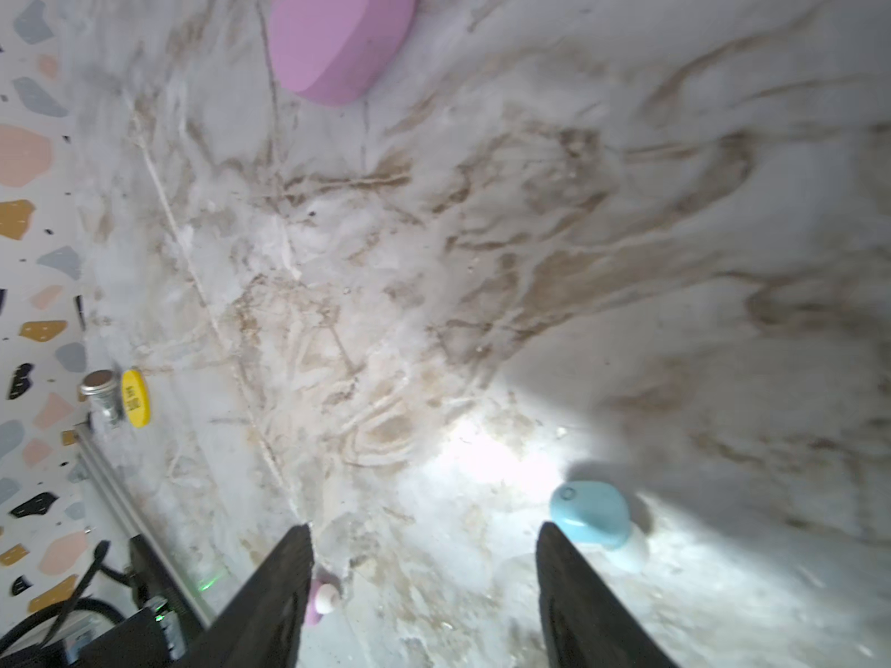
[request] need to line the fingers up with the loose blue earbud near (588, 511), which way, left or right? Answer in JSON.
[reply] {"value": "right"}
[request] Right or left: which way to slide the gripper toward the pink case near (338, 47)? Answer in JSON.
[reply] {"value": "left"}
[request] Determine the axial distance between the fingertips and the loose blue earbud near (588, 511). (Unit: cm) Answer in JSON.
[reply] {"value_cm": 1.4}
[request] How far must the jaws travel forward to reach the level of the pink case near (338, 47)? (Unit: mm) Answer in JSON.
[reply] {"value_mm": 86}
